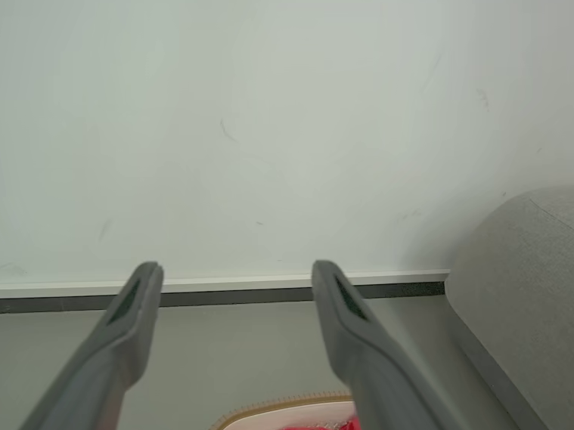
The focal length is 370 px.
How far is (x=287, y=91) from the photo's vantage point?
22.83 inches

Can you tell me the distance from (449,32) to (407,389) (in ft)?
2.117

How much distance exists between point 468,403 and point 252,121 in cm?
59.6

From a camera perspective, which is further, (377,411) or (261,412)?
(261,412)

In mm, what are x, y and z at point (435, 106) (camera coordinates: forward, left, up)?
(655, -238, 176)

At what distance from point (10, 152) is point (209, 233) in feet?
1.138

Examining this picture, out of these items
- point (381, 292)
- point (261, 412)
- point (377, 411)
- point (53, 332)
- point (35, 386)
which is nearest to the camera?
point (377, 411)

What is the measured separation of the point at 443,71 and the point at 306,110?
220 mm

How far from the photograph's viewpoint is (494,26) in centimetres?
61.2

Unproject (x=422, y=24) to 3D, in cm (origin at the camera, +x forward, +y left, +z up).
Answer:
(58.2, -19.2, 27.4)

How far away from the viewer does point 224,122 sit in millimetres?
578

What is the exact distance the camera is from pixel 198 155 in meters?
0.594

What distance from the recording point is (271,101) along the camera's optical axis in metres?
0.582

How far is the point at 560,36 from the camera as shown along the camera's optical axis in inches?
25.47

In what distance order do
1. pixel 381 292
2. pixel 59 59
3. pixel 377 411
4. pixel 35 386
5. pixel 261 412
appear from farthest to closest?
pixel 381 292 → pixel 35 386 → pixel 59 59 → pixel 261 412 → pixel 377 411

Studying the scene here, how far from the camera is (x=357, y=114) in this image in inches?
24.74

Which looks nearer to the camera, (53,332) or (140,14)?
(140,14)

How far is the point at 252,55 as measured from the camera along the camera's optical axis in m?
0.541

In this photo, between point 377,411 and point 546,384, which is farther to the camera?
point 546,384

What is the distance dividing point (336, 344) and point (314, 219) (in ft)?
2.070

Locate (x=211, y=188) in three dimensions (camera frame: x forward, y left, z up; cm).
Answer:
(62.9, 13.0, 4.6)

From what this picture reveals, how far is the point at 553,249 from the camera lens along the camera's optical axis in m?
0.543

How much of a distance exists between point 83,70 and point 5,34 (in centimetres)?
10.4
